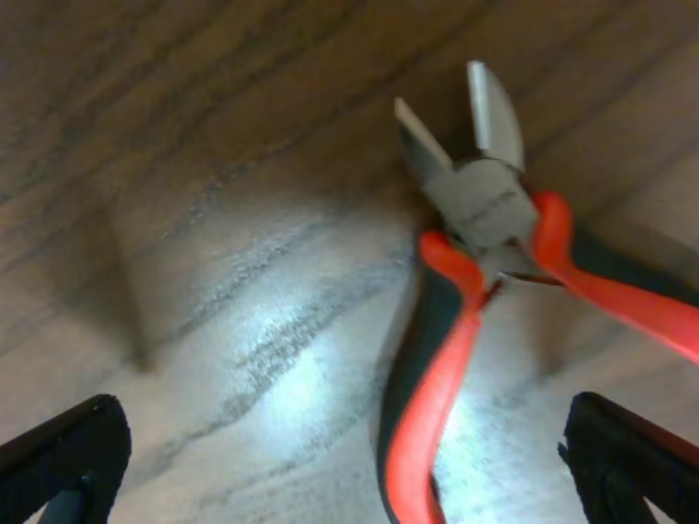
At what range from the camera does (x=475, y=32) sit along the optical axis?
77 millimetres

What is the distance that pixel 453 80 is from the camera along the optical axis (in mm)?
80

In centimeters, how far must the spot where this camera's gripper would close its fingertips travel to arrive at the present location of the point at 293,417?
1.9

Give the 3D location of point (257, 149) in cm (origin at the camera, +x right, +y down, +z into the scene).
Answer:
(-1.7, -2.0, 8.5)

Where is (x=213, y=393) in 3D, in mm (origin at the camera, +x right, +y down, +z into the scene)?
(-31, 30, 107)

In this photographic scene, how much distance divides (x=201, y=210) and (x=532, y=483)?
103 mm

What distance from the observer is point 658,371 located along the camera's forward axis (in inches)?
4.11

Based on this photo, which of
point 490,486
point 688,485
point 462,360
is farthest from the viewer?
point 490,486

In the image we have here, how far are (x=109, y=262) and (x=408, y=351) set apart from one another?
6.4cm

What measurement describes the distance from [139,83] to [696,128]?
0.320 feet

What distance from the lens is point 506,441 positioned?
11.3 cm

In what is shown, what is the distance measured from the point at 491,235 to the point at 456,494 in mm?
75

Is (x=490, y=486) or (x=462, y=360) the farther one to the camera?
(x=490, y=486)

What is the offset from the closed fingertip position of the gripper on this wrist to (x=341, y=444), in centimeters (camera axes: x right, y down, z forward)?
(0.1, 0.9, 1.8)

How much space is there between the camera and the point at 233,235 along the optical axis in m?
0.092

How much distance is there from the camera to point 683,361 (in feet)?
0.339

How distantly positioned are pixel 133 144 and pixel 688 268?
0.109 meters

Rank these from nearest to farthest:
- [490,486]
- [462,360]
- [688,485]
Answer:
[688,485]
[462,360]
[490,486]

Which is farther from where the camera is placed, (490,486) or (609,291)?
(490,486)

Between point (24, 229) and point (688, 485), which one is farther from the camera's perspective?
point (24, 229)

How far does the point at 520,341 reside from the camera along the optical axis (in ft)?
0.333

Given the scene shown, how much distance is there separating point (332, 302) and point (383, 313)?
1.1 cm

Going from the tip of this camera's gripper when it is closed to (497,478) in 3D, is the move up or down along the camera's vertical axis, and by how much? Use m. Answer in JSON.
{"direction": "down", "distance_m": 0.019}

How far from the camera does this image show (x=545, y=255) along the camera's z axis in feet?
0.265

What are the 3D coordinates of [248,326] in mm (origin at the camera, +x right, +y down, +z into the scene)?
(-22, 14, 100)

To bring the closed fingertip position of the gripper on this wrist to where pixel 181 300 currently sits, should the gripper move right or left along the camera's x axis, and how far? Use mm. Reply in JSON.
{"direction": "left", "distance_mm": 33}

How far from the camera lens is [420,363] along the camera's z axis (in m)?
0.093
